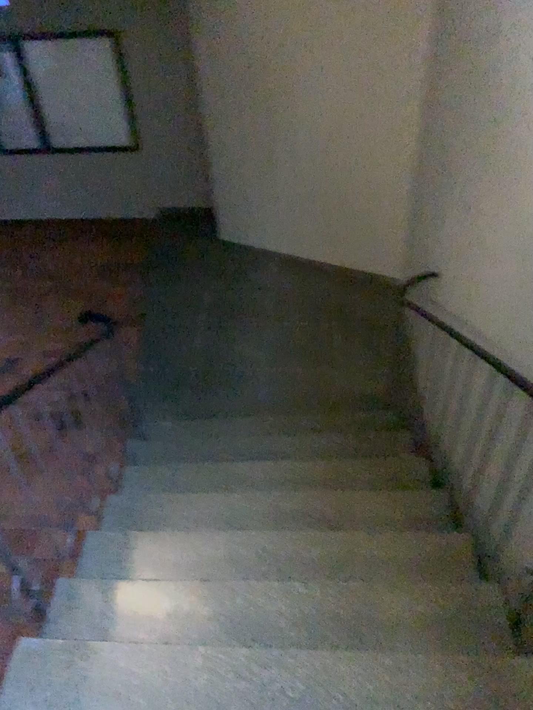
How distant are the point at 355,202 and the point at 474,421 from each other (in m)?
2.54

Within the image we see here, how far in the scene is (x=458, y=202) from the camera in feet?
12.1

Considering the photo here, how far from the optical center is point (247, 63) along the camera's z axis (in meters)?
4.86

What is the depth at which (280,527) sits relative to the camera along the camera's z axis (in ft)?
8.55

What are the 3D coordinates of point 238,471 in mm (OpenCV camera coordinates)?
(-144, 672, 3199)

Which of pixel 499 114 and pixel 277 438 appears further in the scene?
pixel 277 438

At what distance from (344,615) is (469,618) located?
430mm

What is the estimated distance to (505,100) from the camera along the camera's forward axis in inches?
106

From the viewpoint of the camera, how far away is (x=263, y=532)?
256cm

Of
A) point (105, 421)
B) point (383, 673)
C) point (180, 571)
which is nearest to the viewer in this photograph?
point (383, 673)

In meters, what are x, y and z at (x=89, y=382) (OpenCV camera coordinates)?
(-1.48, 0.30, 4.96)

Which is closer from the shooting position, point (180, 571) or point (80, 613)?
point (80, 613)

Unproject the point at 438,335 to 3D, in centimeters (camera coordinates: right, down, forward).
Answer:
(120, -8, 409)

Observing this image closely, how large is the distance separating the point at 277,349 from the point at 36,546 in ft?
7.47

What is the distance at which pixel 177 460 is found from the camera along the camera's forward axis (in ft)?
11.1

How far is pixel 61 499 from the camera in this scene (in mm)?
4020

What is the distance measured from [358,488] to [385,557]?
0.62m

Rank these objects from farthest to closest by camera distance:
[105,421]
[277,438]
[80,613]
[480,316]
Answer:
[105,421] > [277,438] > [480,316] > [80,613]

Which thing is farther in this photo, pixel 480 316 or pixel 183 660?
pixel 480 316

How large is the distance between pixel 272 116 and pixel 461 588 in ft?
13.3

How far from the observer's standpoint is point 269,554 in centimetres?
240

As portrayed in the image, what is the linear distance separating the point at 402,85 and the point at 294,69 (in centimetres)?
87

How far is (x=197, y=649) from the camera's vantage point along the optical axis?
6.17 feet
